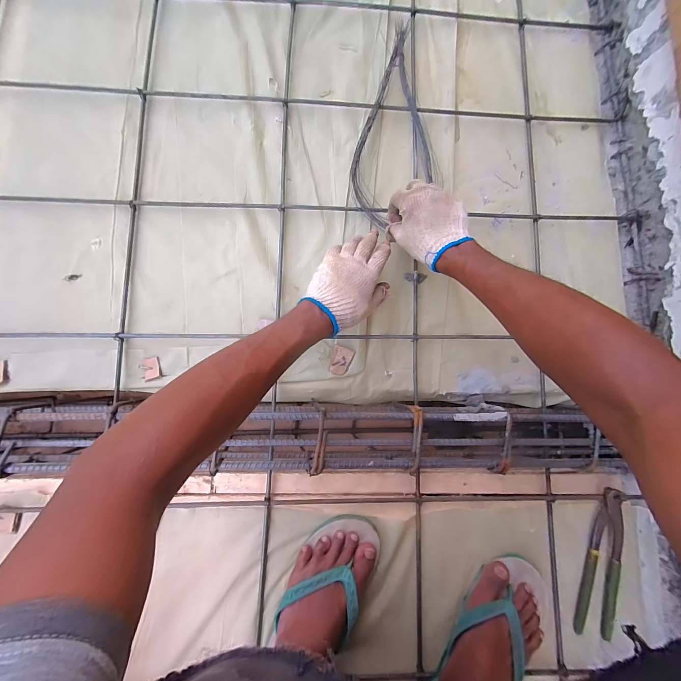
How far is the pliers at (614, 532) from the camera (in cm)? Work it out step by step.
Opposite edges: (607, 487), (583, 632)
True span across the line of sight ~ 23.5 cm
Span in the image = sqrt((607 - 583)**2 + (632 - 487)**2) = 147 px
Focal length ~ 310 px
Distance from the camera = focal length * true span / span in the image = 310 * 23.5 / 147 = 49.6 cm
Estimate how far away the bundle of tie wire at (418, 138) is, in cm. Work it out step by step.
Opposite edges: (408, 24), (382, 229)
True span across the line of sight ~ 36.2 cm
Span in the image = sqrt((408 - 382)**2 + (229 - 24)**2) = 207 px
Distance from the camera = focal length * true span / span in the image = 310 * 36.2 / 207 = 54.2 cm
